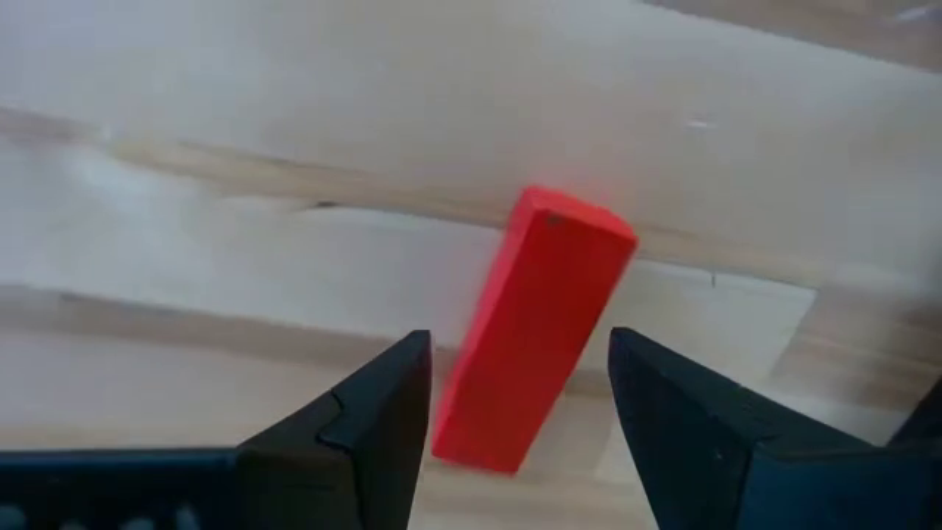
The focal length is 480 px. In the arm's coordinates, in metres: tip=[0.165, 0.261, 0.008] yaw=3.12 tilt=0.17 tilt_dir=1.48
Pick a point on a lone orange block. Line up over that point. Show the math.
Lone orange block: at (533, 327)
Spot straight below the gripper: (525, 331)
Gap right in the picture ≈ 0.002 m
Gap up in the picture ≈ 0.001 m
Picture right, in the arm's axes = (cos(yaw), sin(yaw)) = (cos(3.12), sin(3.12)) = (-1.000, 0.022)
Picture up, in the arm's axes = (-sin(yaw), cos(yaw)) = (-0.022, -1.000)
Move = gap right × picture right + gap up × picture up = 0.002 × (-1.000, 0.022) + 0.001 × (-0.022, -1.000) = (-0.002, -0.001) m
Goal = tip + move = (0.165, 0.261) + (-0.002, -0.001) = (0.163, 0.260) m
Length of the move = √((-0.002)² + (-0.001)²) = 0.002 m
Lined up to begin with (within 0.02 m)? 0.002 < 0.02, so yes
